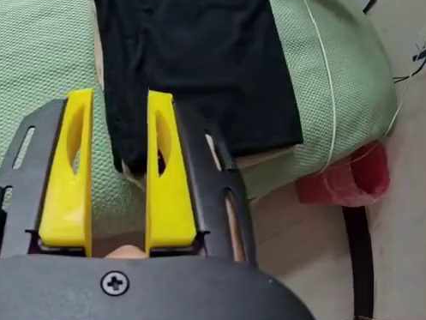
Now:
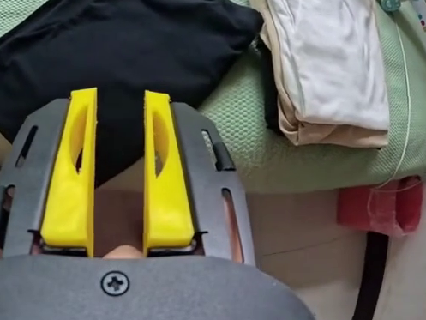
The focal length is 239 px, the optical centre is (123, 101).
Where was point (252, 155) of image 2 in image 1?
[118, 201]
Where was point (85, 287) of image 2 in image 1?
on the gripper
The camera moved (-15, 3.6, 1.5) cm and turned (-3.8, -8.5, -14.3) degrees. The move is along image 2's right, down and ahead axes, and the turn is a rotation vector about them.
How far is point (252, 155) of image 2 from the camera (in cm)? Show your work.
Match in image 1: (118, 201)
Lens distortion: too large to triangulate
Estimated depth ≈ 26.5 cm
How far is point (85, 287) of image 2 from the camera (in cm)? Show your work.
Match in image 1: it moves with the camera, so can't triangulate
Estimated depth ≈ 4.3 cm
